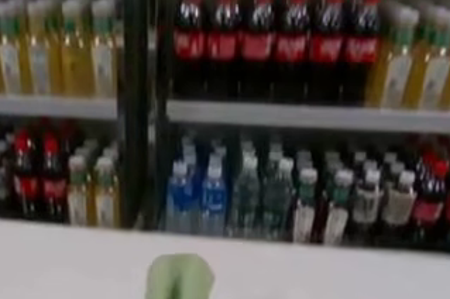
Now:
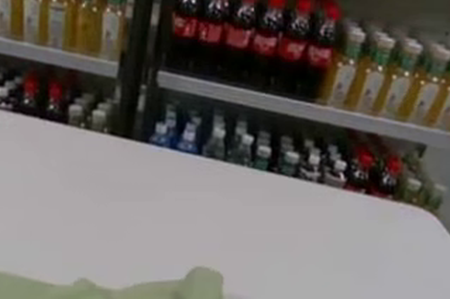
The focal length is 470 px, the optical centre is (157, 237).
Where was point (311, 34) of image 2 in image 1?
[347, 26]
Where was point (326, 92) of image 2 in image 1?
[377, 93]
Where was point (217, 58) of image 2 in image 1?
[236, 74]
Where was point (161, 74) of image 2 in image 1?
[170, 105]
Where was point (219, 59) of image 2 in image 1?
[238, 76]
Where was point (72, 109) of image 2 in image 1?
[73, 162]
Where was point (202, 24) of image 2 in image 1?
[211, 38]
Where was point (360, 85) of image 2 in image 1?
[420, 77]
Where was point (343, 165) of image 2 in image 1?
[410, 177]
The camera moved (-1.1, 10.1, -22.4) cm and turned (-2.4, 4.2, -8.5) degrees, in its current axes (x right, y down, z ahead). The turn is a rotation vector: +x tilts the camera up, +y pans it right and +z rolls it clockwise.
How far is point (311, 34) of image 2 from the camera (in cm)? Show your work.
Match in image 1: (347, 26)
Lens distortion: small
With the camera's turn undone = (347, 26) rotated by (2.4, -4.2, 8.5) degrees = (341, 36)
Disparity in x = 341 - 311 = 30 px
Pixels from centre = 341 - 157 = 184 px
Depth = (focal length * move right - pixels from centre * move ahead) / disparity = (470 * (-1.1) - 184 * (-22.4)) / 30 = (-517 - (-4121.6)) / 30 = 3604.6 / 30 = 120.2 cm
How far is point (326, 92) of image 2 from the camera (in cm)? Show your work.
Match in image 1: (377, 93)
Lens distortion: small
With the camera's turn undone = (377, 93) rotated by (2.4, -4.2, 8.5) degrees = (358, 107)
Disparity in x = 358 - 326 = 32 px
Pixels from centre = 358 - 157 = 201 px
Depth = (focal length * move right - pixels from centre * move ahead) / disparity = (470 * (-1.1) - 201 * (-22.4)) / 32 = (-517 - (-4502.4)) / 32 = 3985.4 / 32 = 124.5 cm
